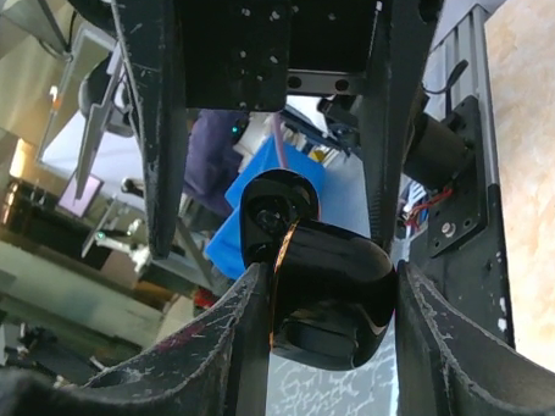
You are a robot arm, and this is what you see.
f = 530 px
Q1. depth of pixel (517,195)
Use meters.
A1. Estimated at 0.419 meters.

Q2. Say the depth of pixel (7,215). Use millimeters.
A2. It's about 4906 millimeters away.

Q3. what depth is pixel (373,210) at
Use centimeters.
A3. The depth is 16.8 centimeters.

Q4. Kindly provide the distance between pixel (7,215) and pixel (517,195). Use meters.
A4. Somewhere around 5.139 meters.

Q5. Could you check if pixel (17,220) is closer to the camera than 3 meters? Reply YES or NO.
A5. NO.

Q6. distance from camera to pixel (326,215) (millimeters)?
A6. Maybe 831 millimeters.

